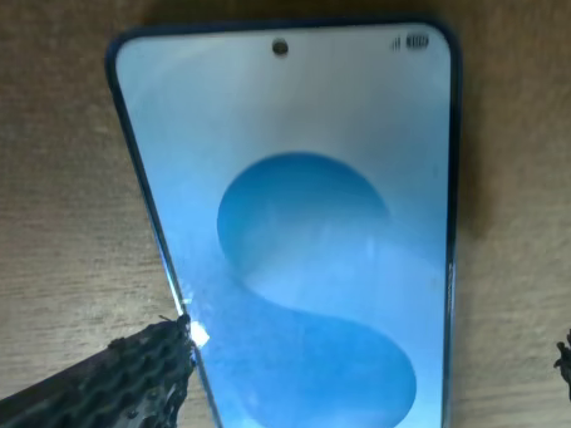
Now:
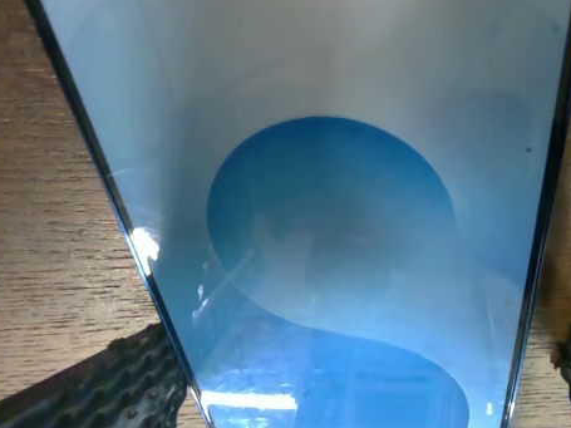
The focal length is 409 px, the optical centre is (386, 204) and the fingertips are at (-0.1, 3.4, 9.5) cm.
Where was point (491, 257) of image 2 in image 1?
[419, 249]
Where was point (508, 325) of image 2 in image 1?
[436, 300]
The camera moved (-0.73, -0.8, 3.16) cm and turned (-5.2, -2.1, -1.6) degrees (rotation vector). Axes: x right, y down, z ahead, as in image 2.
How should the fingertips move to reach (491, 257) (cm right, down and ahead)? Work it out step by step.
Match in image 1: (419, 249)
Lens distortion: small
With the camera's turn undone = (419, 249) rotated by (5.2, 2.1, 1.6) degrees = (433, 213)
Shift in x = 433 - 491 = -58 px
Pixels from centre = 433 - 386 = 47 px
Depth = (focal length · move right - pixels from centre · move ahead) / shift = (409 · (-0.73) - 47 · 3.16) / (-58) = (-298.57 - 148.52) / (-58) = -447.09 / (-58) = 7.7 cm
Right of the camera = (x - centre x) · depth / focal length = (491 - 386) · 7.7 / 409 = 2.0 cm
Down from the camera = (y - centre y) · depth / focal length = (257 - 204) · 7.7 / 409 = 1.0 cm
Offset = (right, down, depth) - fingertips = (2.0, 1.0, 7.7) - (-0.1, 3.4, 9.5) = (2.1, -2.4, -1.8) cm
Would closing now pinch that exact spot? no
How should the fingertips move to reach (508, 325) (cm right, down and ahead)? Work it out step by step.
Match in image 1: (436, 300)
Lens distortion: small
With the camera's turn undone = (436, 300) rotated by (5.2, 2.1, 1.6) degrees = (448, 263)
Shift in y = 263 - 325 = -62 px
Pixels from centre = 263 - 204 = 59 px
Depth = (focal length · move down - pixels from centre · move ahead) / shift = (409 · (-0.8) - 59 · 3.16) / (-62) = (-327.2 - 186.44) / (-62) = -513.64 / (-62) = 8.3 cm
Right of the camera = (x - centre x) · depth / focal length = (508 - 386) · 8.3 / 409 = 2.5 cm
Down from the camera = (y - centre y) · depth / focal length = (325 - 204) · 8.3 / 409 = 2.5 cm
Offset = (right, down, depth) - fingertips = (2.5, 2.5, 8.3) - (-0.1, 3.4, 9.5) = (2.6, -0.9, -1.2) cm
Would closing now pinch that exact spot? maybe
